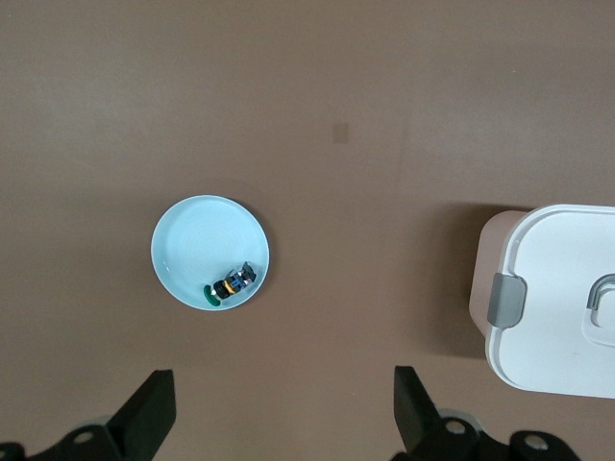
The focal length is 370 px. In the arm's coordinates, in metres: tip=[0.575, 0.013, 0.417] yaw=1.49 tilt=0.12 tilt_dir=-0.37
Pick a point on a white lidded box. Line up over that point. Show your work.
White lidded box: at (558, 297)
Where the gripper would land: (312, 219)
Error right in the image ~ 0.292 m
Error up in the image ~ -0.070 m
Image right, in the arm's axes = (cos(yaw), sin(yaw)) = (cos(1.49), sin(1.49)) = (0.081, 0.997)
Image up, in the arm's axes = (-sin(yaw), cos(yaw)) = (-0.997, 0.081)
Move = error right * image right + error up * image up = 0.292 * (0.081, 0.997) + (-0.070) * (-0.997, 0.081) = (0.093, 0.285) m
Target = tip + move = (0.575, 0.013) + (0.093, 0.285) = (0.668, 0.298) m
Length of the move = sqrt(0.093**2 + 0.285**2) = 0.300 m
Lined up before moving (within 0.02 m)? 0.300 >= 0.02, so no
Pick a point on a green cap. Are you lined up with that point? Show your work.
Green cap: at (229, 285)
Where the gripper would land: (312, 219)
Error right in the image ~ -0.128 m
Error up in the image ~ -0.095 m
Image right, in the arm's axes = (cos(yaw), sin(yaw)) = (cos(1.49), sin(1.49)) = (0.081, 0.997)
Image up, in the arm's axes = (-sin(yaw), cos(yaw)) = (-0.997, 0.081)
Move = error right * image right + error up * image up = -0.128 * (0.081, 0.997) + (-0.095) * (-0.997, 0.081) = (0.084, -0.135) m
Target = tip + move = (0.575, 0.013) + (0.084, -0.135) = (0.659, -0.122) m
Length of the move = sqrt(0.084**2 + (-0.135)**2) = 0.159 m
Lined up (within 0.02 m)? 0.159 >= 0.02, so no
